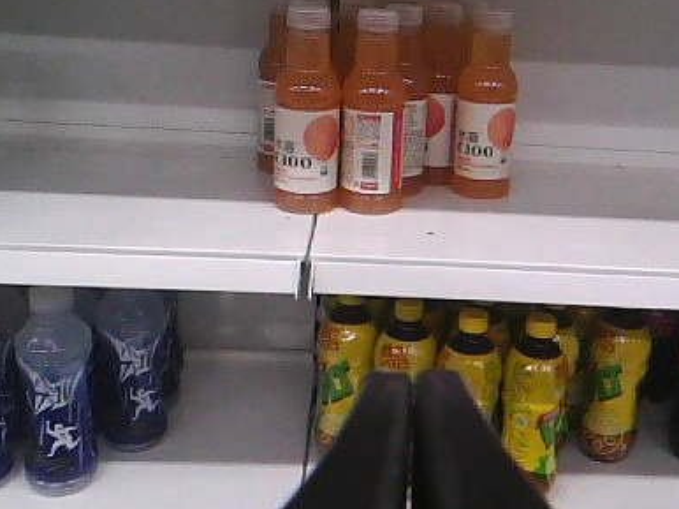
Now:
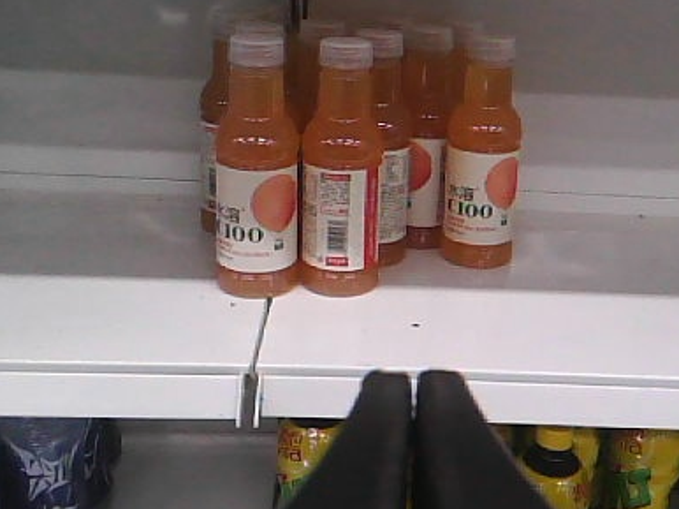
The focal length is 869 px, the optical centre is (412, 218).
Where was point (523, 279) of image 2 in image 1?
[517, 206]
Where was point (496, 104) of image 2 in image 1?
[498, 64]
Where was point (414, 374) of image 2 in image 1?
[430, 262]
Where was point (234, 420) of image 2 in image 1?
[293, 295]
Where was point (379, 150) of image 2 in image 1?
[403, 98]
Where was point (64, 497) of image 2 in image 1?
[146, 382]
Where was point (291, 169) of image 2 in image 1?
[334, 112]
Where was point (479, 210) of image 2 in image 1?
[482, 150]
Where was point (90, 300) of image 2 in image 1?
[177, 212]
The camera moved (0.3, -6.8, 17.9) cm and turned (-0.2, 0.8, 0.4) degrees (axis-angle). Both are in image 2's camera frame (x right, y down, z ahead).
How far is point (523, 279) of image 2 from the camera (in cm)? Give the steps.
Match in image 1: (517, 206)
Lens distortion: small
With the camera's turn undone = (517, 206) rotated by (0.2, -0.8, -0.4) degrees = (505, 202)
Disparity in y = 202 − 279 = -77 px
Pixels from centre = 202 − 218 = -16 px
Depth = (focal length × move down − pixels from centre × move ahead) / disparity = (869 × (-6.8) − (-16) × 17.9) / (-77) = (-5909.2 − (-286.4)) / (-77) = -5622.8 / (-77) = 73.0 cm
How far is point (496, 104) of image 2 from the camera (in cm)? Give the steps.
Match in image 1: (498, 64)
Lens distortion: small
With the camera's turn undone = (498, 64) rotated by (0.2, -0.8, -0.4) degrees = (485, 61)
Disparity in y = 61 − 104 = -43 px
Pixels from centre = 61 − 218 = -157 px
Depth = (focal length × move down − pixels from centre × move ahead) / disparity = (869 × (-6.8) − (-157) × 17.9) / (-43) = (-5909.2 − (-2810.3)) / (-43) = -3098.9 / (-43) = 72.1 cm
